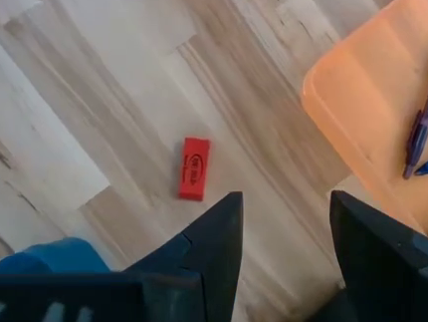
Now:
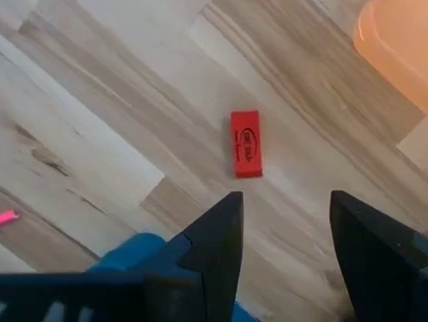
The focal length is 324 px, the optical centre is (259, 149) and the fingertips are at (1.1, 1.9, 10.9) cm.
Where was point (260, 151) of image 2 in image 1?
[204, 176]
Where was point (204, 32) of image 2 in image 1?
[176, 65]
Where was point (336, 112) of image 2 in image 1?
[278, 154]
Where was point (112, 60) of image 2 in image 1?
[87, 71]
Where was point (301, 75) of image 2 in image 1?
[252, 117]
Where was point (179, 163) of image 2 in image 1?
[127, 175]
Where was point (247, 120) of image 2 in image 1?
[198, 146]
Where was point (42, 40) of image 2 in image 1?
[24, 39]
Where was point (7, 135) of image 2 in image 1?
out of view
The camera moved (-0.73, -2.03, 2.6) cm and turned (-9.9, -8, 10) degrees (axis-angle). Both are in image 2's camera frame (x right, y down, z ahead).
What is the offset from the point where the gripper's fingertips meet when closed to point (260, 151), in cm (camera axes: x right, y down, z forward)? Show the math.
Match in image 1: (204, 176)
Lens distortion: small
Corrected for the turn = (204, 176) rotated by (9.9, 8, -10) degrees = (250, 125)
Shift in y = 125 − 151 = -26 px
Pixels from centre = 125 − 149 = -24 px
Depth = (focal length × move down − pixels from centre × move ahead) ÷ shift = (324 × (-2.03) − (-24) × 2.6) ÷ (-26) = (-657.72 − (-62.4)) ÷ (-26) = -595.32 ÷ (-26) = 22.9 cm
Right of the camera = (x − centre x) × depth ÷ focal length = (260 − 259) × 22.9 ÷ 324 = 0.1 cm
Down from the camera = (y − centre y) × depth ÷ focal length = (151 − 149) × 22.9 ÷ 324 = 0.1 cm
Offset = (right, down, depth) − fingertips = (0.1, 0.1, 22.9) − (1.1, 1.9, 10.9) = (-1.0, -1.8, 12.0) cm
Between the fingers? no
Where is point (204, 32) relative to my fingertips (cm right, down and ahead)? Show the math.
Match in image 1: (176, 65)
Lens distortion: small
Corrected for the turn = (176, 65) rotated by (9.9, 8, -10) degrees = (201, 18)
Shift in y = 18 − 32 = -14 px
Pixels from centre = 18 − 149 = -131 px
Depth = (focal length × move down − pixels from centre × move ahead) ÷ shift = (324 × (-2.03) − (-131) × 2.6) ÷ (-14) = (-657.72 − (-340.6)) ÷ (-14) = -317.12 ÷ (-14) = 22.7 cm
Right of the camera = (x − centre x) × depth ÷ focal length = (204 − 259) × 22.7 ÷ 324 = -3.9 cm
Down from the camera = (y − centre y) × depth ÷ focal length = (32 − 149) × 22.7 ÷ 324 = -8.2 cm
Offset = (right, down, depth) − fingertips = (-3.9, -8.2, 22.7) − (1.1, 1.9, 10.9) = (-5.0, -10.1, 11.8) cm
Between the fingers? no
